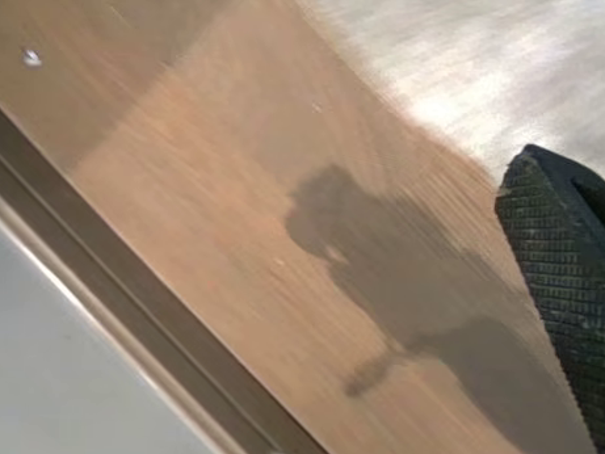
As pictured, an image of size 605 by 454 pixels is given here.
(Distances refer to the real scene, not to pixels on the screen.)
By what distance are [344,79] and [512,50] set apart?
11.1 centimetres

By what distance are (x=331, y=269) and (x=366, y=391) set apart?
5.71 inches

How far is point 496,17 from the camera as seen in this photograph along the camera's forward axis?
0.376 metres

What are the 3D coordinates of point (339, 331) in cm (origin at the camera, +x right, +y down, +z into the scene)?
(2.4, 8.1, 66.6)

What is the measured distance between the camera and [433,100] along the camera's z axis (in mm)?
436

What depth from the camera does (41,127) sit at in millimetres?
715

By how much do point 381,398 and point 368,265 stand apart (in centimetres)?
16.4

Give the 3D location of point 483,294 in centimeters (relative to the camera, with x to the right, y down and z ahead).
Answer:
(10.4, 4.0, 53.0)

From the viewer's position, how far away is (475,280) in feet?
1.723

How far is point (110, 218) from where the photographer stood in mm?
758

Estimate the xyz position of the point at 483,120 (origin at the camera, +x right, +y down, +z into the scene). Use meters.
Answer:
(0.083, -0.051, 0.423)

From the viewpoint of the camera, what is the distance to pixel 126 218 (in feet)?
2.427

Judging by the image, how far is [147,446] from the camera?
29.20 inches

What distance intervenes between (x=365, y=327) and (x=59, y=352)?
271 mm

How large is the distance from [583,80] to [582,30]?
0.025 m

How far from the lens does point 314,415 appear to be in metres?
0.789

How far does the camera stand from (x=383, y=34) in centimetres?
42.1

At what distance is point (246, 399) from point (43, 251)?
0.235 meters
